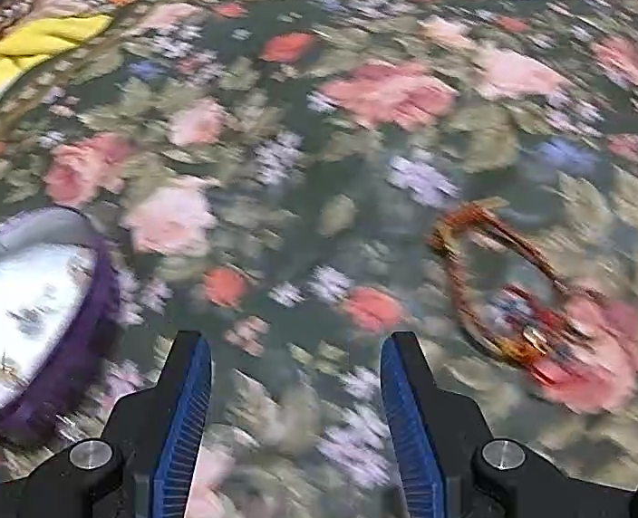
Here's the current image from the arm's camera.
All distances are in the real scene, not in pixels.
the point at (146,32) ↔ the point at (604,321) distance: 34.2 centimetres
the point at (457,34)/the point at (380,276) farther from lens: the point at (457,34)
depth of the point at (408,39): 30.2 centimetres
farther from camera (the point at (160,247) vs the point at (604,321)): the point at (160,247)
the point at (146,32) camera depth: 36.4 centimetres
true distance the point at (408,39) to the point at (380,276): 15.2 centimetres
the point at (604,17) distance from viewpoint: 38.6 centimetres
